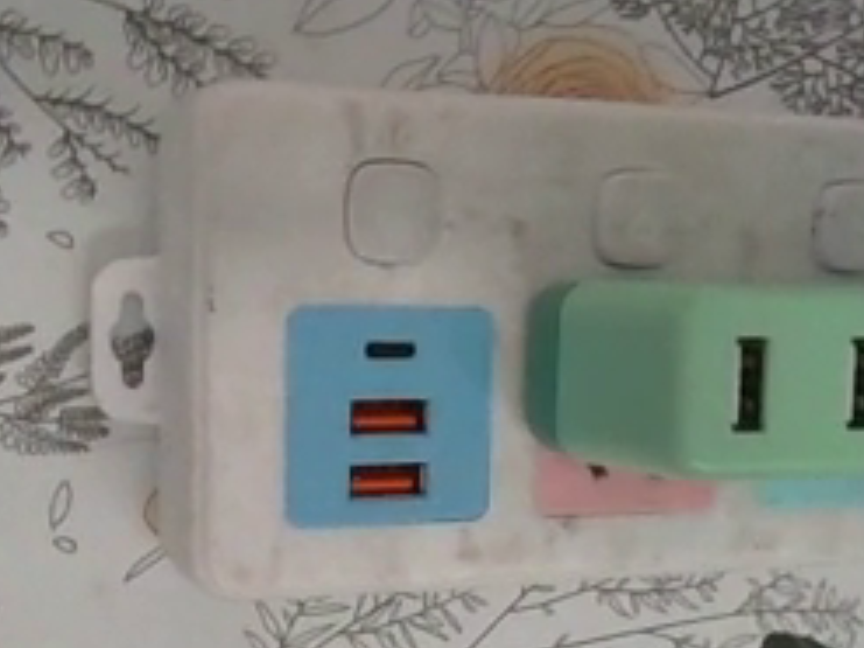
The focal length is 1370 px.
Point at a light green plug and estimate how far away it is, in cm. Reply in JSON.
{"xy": [659, 376], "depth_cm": 18.0}
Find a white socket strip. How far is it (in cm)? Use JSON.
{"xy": [302, 197], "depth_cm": 20.3}
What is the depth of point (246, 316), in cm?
20.4
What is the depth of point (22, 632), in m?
0.231
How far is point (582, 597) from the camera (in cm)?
26.3
